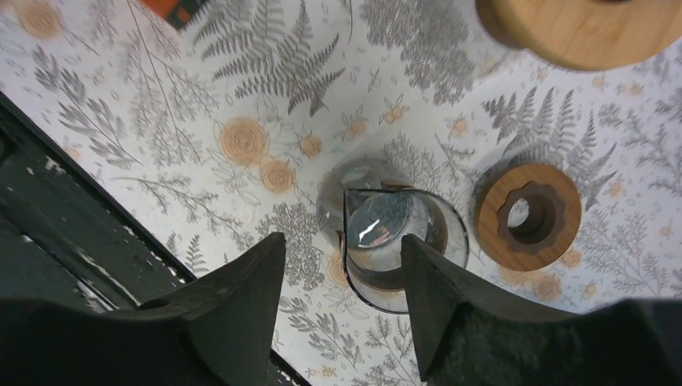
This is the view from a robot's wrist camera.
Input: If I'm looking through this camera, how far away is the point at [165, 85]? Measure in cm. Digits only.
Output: 28.1
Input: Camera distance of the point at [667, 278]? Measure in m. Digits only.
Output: 0.370
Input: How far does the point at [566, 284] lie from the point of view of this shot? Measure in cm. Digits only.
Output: 35.6
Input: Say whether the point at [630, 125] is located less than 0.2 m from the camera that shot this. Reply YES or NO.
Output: NO
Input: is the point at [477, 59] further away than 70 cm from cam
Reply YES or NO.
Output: NO
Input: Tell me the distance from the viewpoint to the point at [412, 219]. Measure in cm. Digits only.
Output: 30.4
